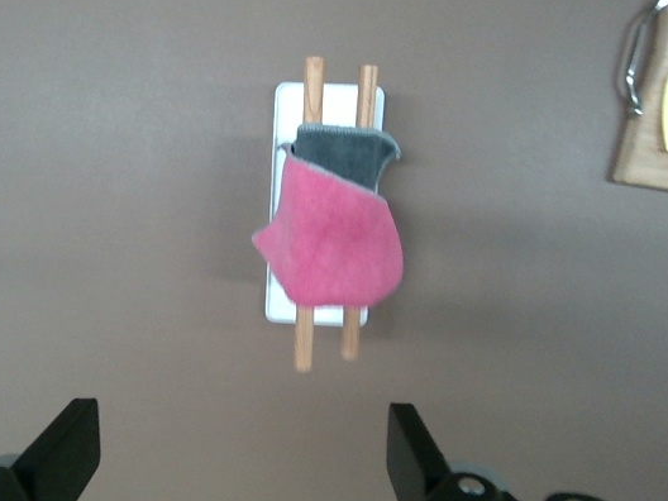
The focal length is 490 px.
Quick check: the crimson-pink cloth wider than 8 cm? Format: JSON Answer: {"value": true}
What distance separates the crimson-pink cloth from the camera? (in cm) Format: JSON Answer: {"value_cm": 37}
